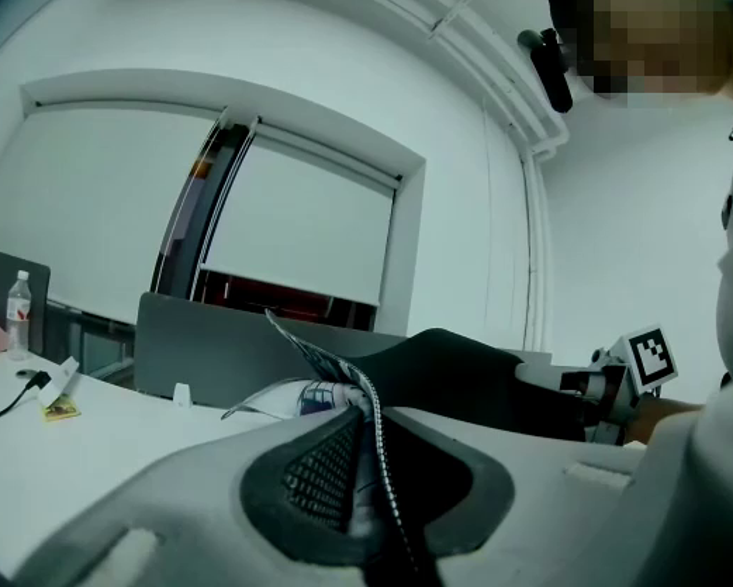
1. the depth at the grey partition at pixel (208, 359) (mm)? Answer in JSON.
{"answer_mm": 402}
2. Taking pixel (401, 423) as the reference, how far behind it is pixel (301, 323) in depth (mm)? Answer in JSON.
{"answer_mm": 408}
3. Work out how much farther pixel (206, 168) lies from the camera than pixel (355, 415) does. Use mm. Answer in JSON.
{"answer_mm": 530}
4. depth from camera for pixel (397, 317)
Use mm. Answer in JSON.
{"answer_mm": 792}
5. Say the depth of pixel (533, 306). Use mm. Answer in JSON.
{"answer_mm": 1252}
